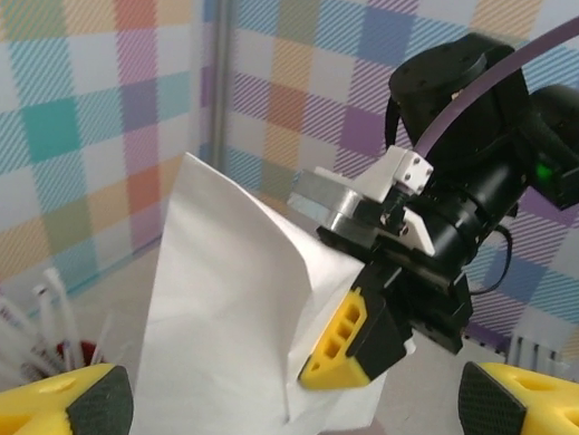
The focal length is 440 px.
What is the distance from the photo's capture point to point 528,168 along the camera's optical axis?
28.7cm

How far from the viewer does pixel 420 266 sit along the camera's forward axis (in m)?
0.25

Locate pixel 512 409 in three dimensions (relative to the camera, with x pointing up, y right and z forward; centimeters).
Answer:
(-3.2, 3.7, 7.2)

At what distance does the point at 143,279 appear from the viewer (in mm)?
847

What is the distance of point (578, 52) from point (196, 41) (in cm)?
65.9

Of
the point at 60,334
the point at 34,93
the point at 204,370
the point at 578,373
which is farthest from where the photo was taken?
the point at 34,93

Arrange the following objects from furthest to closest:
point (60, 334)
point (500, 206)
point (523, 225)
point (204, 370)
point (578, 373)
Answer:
1. point (523, 225)
2. point (60, 334)
3. point (578, 373)
4. point (500, 206)
5. point (204, 370)

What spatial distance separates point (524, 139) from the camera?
0.27 meters

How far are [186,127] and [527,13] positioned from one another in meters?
0.66

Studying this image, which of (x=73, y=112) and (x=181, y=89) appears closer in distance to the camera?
(x=73, y=112)

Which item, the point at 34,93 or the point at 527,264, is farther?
the point at 527,264

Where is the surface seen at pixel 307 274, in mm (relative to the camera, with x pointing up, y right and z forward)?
(-26, 8, 199)

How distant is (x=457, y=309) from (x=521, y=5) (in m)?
0.59

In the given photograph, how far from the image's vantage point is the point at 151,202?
0.93 m

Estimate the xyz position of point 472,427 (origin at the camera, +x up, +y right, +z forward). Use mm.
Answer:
(-43, 37, 88)

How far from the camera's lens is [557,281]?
0.77m

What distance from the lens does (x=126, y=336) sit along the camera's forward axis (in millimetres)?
725

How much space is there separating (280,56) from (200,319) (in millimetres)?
751

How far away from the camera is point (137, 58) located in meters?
0.76

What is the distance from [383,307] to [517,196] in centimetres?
13.4

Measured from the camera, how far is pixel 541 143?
0.865 feet

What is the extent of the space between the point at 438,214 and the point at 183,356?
17.3 cm

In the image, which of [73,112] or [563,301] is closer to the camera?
[73,112]
